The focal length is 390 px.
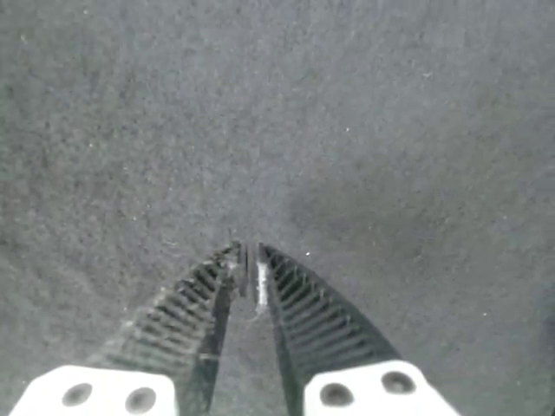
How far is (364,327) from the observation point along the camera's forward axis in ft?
0.301

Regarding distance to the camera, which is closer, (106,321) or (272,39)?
(272,39)

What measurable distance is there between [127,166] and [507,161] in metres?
0.134

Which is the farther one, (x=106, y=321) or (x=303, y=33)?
(x=106, y=321)

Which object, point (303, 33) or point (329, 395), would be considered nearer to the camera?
point (329, 395)

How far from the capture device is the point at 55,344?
0.168 meters

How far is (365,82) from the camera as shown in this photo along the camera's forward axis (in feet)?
0.425

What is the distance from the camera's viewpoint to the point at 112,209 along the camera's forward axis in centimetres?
14.5

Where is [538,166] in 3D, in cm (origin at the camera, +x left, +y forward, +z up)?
(-9.4, 13.9, 1.2)

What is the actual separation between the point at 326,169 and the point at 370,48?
1.63 inches

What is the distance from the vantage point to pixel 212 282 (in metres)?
0.109

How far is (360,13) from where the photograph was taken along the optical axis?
0.121 metres

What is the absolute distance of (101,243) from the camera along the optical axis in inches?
5.91

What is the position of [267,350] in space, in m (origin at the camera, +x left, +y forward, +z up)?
(0.002, 0.168, -0.063)

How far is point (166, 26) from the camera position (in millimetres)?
122

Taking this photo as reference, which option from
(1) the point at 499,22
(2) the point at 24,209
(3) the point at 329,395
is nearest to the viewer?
(3) the point at 329,395

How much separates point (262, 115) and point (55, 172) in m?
0.076

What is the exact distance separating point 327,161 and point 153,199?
0.211ft

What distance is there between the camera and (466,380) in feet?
0.573

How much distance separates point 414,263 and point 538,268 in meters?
0.049

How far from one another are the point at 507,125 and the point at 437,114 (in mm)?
25

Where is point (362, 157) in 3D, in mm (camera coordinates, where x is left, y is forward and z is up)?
(-31, 138, 16)

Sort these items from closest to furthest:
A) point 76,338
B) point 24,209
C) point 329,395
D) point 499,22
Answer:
point 329,395, point 499,22, point 24,209, point 76,338
